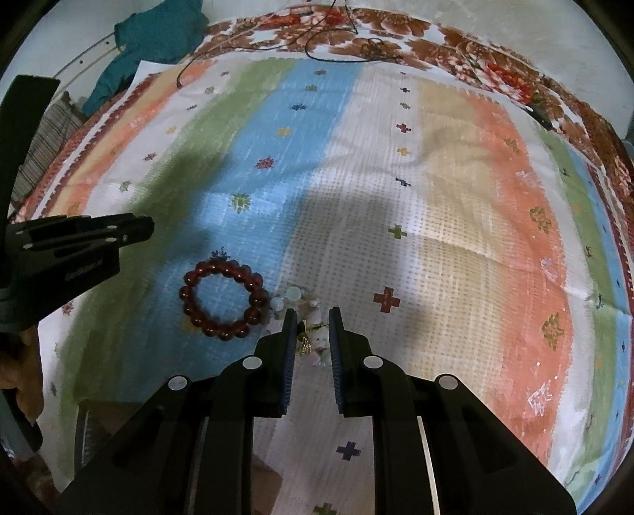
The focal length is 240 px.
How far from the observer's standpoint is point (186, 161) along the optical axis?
25.4 centimetres

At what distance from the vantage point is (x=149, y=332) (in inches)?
6.65

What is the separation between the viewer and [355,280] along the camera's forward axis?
0.183m

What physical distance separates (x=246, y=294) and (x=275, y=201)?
0.291 ft

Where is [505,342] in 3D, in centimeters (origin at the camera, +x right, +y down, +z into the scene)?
(16.2, 7.1, 15.3)

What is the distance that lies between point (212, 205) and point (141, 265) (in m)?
0.095

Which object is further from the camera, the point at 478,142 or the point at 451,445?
the point at 478,142

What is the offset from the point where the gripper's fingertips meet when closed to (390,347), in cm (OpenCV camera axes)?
(5.2, 2.6, 3.1)

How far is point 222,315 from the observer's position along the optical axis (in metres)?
0.177

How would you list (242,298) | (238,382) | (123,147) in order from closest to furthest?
(238,382) < (242,298) < (123,147)

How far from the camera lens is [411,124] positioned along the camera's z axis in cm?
26.8

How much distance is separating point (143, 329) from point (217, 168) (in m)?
0.185

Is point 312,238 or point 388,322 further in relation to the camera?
point 312,238

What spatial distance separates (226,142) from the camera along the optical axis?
26.3 cm

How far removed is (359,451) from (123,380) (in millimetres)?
206

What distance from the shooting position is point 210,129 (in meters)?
0.279

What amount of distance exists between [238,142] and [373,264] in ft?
0.706

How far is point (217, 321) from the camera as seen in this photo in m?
0.174

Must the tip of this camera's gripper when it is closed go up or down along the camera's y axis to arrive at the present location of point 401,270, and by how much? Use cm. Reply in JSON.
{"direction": "up", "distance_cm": 2.8}

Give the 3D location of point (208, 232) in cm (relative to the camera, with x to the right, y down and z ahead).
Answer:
(-10.0, -2.5, 20.9)

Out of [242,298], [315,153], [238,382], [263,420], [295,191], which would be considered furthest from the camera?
[315,153]

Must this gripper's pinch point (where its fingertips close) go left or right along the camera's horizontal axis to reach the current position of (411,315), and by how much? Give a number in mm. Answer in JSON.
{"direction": "right", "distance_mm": 70}

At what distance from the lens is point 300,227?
20.4 cm

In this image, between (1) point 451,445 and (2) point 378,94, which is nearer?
(1) point 451,445

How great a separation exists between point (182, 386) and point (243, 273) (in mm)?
132

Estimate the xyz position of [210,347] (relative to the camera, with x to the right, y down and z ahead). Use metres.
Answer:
(-0.082, 0.068, 0.167)

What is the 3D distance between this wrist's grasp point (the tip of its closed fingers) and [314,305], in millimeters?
47
